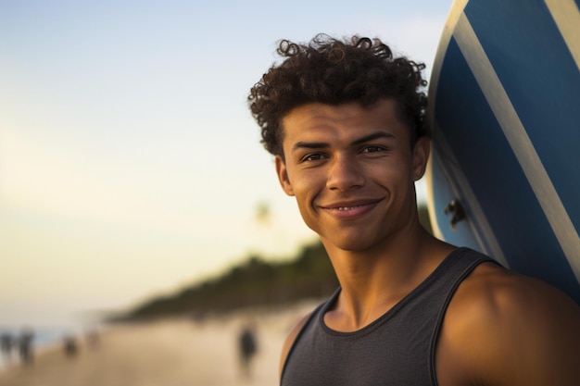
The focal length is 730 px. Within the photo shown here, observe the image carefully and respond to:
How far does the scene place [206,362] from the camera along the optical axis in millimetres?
38062

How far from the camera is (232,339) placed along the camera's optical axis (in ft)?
171

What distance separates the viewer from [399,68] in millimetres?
2621

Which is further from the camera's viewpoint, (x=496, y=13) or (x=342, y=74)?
(x=342, y=74)

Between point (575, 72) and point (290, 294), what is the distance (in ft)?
235

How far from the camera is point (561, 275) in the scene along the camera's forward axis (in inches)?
89.3

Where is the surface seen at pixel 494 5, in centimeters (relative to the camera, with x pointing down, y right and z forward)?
(-51, 56, 201)

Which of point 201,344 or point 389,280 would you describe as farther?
point 201,344

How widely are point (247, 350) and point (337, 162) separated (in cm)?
1949

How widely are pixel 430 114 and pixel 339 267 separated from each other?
0.66m

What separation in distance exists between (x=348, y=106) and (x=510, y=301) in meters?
0.81

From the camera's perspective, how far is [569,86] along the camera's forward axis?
5.95 ft

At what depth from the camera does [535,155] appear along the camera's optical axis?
2117 mm

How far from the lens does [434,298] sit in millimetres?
2111

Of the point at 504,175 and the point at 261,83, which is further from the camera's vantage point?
the point at 261,83

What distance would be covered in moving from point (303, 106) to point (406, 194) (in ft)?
1.47

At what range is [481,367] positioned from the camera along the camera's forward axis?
1.85 meters

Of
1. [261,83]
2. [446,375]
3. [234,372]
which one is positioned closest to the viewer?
[446,375]

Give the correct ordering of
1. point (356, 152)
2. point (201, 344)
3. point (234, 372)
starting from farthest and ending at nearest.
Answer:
point (201, 344)
point (234, 372)
point (356, 152)

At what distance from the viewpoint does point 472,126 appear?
2408 mm

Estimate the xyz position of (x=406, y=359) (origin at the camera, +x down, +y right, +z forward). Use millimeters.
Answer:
(463, 323, 2041)

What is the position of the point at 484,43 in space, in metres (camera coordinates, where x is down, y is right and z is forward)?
(-0.44, 0.57, 2.17)

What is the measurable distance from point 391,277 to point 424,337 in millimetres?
383
